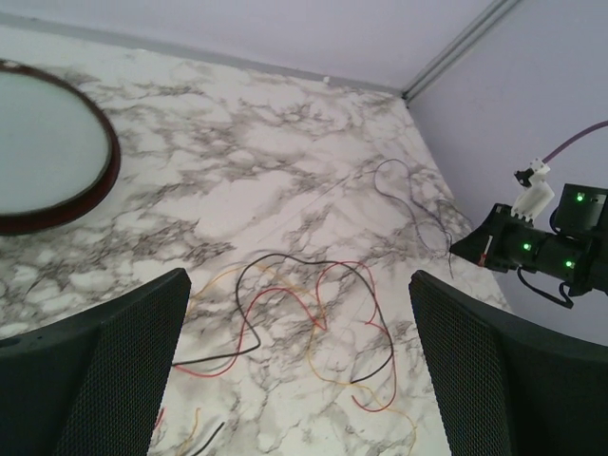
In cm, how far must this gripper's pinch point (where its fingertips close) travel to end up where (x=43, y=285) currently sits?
31.0

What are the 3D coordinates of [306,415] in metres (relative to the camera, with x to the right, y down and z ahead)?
(0.003, 0.215, 0.428)

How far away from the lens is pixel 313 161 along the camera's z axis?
62.6 cm

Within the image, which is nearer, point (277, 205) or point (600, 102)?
point (277, 205)

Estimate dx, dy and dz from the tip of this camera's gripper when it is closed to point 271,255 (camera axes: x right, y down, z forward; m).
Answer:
(-0.037, 0.016, 0.344)

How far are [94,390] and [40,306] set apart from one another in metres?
0.322

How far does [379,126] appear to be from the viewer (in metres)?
0.789

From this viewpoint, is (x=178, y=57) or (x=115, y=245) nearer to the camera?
(x=115, y=245)

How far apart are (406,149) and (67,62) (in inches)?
24.52

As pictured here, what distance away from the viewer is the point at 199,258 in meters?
0.442

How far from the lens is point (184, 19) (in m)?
0.560

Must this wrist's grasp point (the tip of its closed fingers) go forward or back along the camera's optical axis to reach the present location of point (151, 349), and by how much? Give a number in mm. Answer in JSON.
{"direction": "back", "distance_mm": 36}

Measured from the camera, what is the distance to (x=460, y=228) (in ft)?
2.576

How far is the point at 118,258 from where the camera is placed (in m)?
0.392

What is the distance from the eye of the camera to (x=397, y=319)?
57.1cm

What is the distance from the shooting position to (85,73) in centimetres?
46.7

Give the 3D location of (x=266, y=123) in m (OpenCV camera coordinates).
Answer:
(-0.061, -0.173, 0.606)

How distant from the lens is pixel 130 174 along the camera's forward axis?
17.34 inches

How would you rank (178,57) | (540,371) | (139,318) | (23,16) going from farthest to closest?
(178,57) > (23,16) > (139,318) > (540,371)

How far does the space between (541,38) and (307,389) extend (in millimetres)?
793

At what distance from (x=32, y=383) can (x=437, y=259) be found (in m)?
0.697

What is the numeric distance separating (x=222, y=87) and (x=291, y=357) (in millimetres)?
419

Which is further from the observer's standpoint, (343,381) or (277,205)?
(277,205)

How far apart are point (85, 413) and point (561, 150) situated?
0.875 m

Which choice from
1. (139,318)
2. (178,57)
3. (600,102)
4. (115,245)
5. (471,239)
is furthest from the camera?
(600,102)

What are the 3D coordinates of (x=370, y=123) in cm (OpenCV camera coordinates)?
(14.1, -22.2, 77.6)

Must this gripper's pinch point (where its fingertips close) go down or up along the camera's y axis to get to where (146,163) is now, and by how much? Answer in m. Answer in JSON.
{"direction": "up", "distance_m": 0.099}
